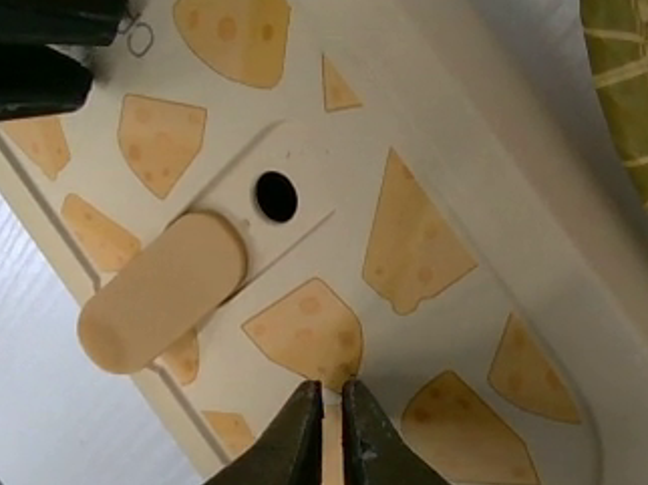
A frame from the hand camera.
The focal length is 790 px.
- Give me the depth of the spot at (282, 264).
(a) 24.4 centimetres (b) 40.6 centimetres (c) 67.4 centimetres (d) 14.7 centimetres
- d
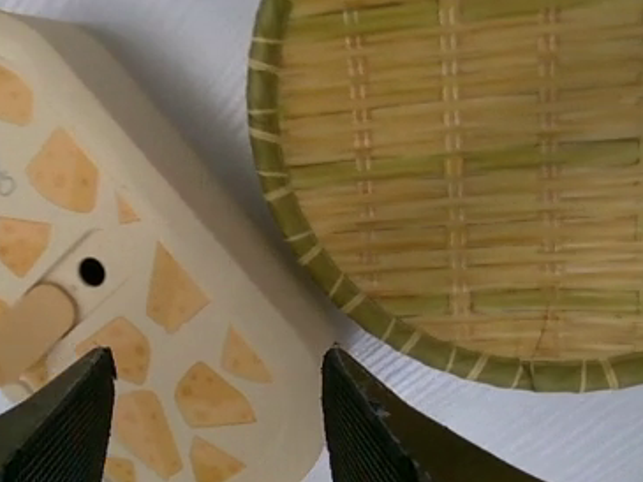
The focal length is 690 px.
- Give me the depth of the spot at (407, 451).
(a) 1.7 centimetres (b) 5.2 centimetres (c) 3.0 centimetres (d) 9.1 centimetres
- d
